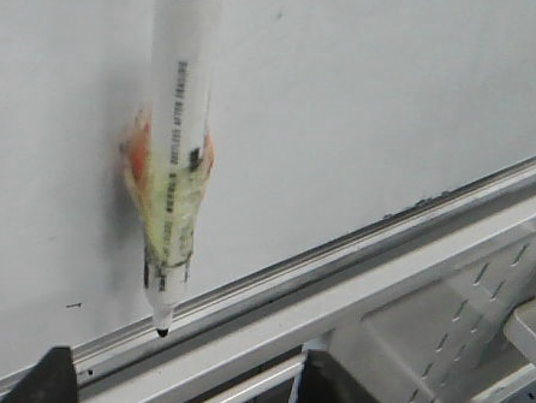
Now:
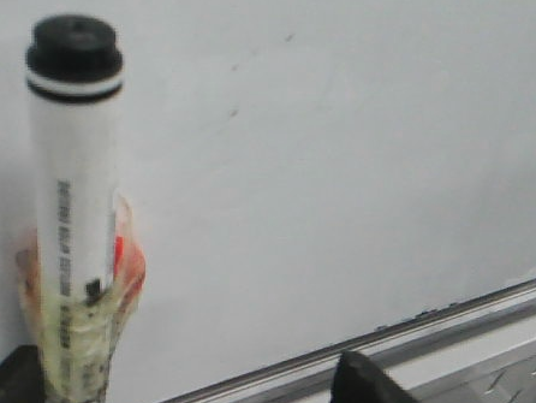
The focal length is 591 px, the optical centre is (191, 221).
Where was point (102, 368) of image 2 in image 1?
[192, 234]
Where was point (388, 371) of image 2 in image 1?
[393, 262]
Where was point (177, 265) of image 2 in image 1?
[233, 156]
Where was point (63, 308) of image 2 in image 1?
[170, 175]
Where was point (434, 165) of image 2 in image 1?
[429, 59]
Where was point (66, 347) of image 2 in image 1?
[170, 211]
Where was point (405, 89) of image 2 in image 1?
out of view
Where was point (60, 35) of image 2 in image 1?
out of view
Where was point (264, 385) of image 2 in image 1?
[297, 271]
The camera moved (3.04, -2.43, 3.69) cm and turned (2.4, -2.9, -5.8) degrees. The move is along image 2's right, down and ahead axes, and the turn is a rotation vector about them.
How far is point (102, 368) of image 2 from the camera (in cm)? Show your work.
Same point in image 1: (192, 234)
Lens distortion: small
Without the rotation = (192, 234) rotated by (-2.4, 2.9, 5.8) degrees = (219, 260)
Disparity in x = 219 - 102 = 117 px
Pixels from centre = 219 - 191 = 28 px
Depth = (focal length · move right - pixels from centre · move ahead) / disparity = (591 · 3.04 - 28 · 3.69) / 117 = (1796.64 - 103.32) / 117 = 1693.32 / 117 = 14.5 cm
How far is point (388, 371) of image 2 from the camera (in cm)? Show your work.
Same point in image 1: (393, 262)
Lens distortion: small
Without the rotation = (393, 262) rotated by (-2.4, 2.9, 5.8) degrees = (421, 310)
Disparity in y = 310 - 371 = -61 px
Pixels from centre = 310 - 221 = 89 px
Depth = (focal length · move down - pixels from centre · move ahead) / disparity = (591 · (-2.43) - 89 · 3.69) / (-61) = (-1436.13 - 328.41) / (-61) = -1764.54 / (-61) = 28.9 cm
